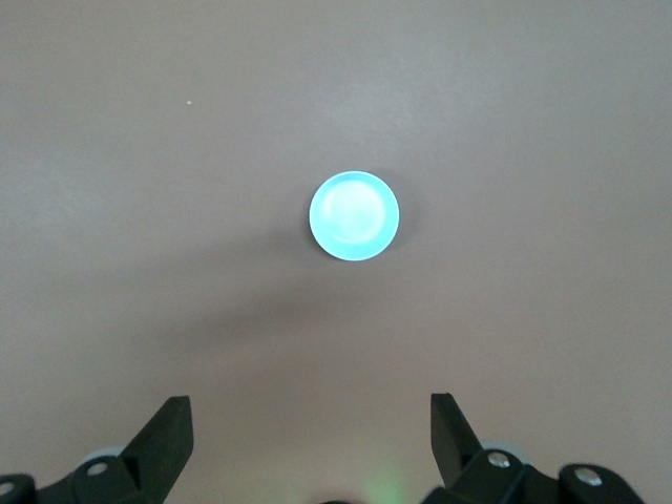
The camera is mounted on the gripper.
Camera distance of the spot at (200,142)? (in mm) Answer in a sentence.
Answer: Along the camera's viewing axis, the spot at (200,142) is 559 mm out.
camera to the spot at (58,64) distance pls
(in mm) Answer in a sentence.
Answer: The spot at (58,64) lies at roughly 536 mm from the camera.
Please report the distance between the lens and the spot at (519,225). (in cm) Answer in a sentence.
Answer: The camera is separated from the spot at (519,225) by 59 cm.
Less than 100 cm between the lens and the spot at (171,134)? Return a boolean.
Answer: true
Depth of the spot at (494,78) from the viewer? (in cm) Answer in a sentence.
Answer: The spot at (494,78) is at a depth of 55 cm.
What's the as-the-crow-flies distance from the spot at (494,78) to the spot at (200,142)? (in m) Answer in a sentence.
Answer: Taking depth into account, the spot at (494,78) and the spot at (200,142) are 0.41 m apart.
